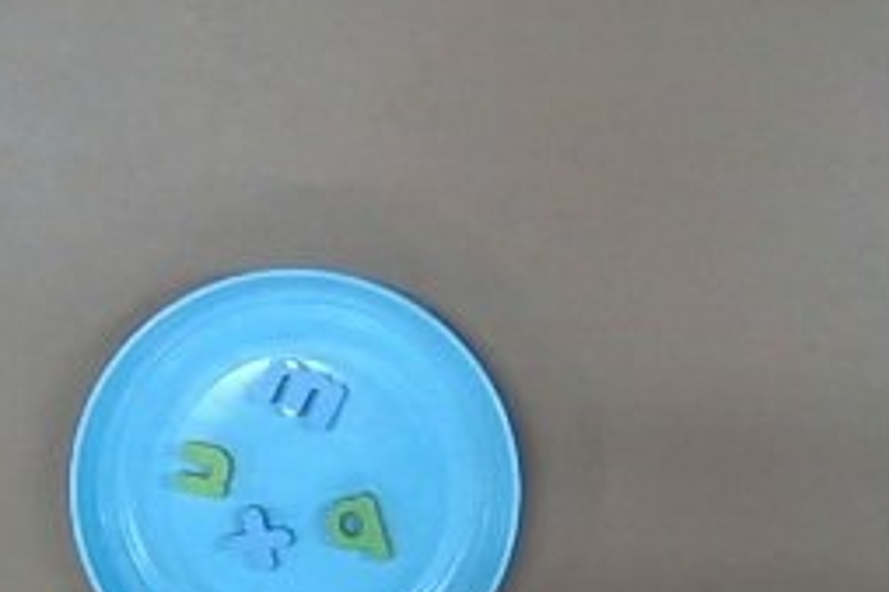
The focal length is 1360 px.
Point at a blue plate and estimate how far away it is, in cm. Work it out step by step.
Location: (292, 457)
Opposite edges: (71, 490), (519, 490)
Size in the image = 519 - 71 = 448 px
Actual size ~ 19.9 cm
Depth = focal length * actual size / size in the image = 1360 * 19.9 / 448 = 60.4 cm
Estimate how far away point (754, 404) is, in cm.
63.4
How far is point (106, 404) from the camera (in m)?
0.601
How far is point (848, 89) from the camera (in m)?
0.623
